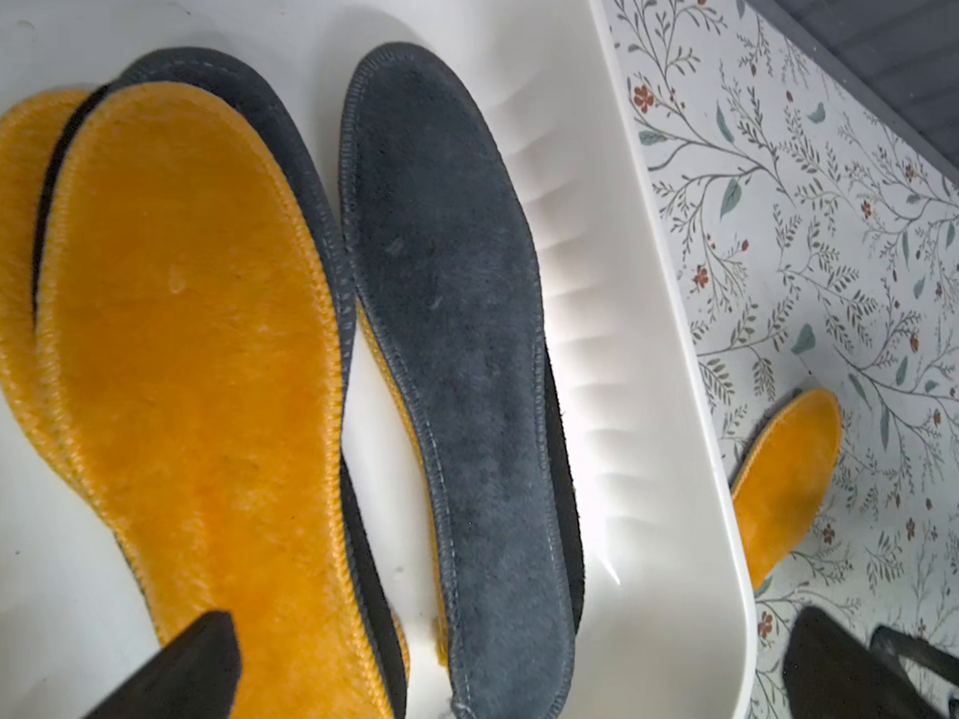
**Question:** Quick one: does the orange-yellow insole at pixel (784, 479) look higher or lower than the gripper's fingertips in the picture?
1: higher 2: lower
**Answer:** 1

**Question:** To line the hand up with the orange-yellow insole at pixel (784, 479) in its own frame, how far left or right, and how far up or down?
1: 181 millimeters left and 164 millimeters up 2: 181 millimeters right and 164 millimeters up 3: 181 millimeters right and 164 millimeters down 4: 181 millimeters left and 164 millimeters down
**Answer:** 3

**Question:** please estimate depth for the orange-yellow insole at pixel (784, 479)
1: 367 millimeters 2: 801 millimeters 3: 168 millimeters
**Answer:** 1

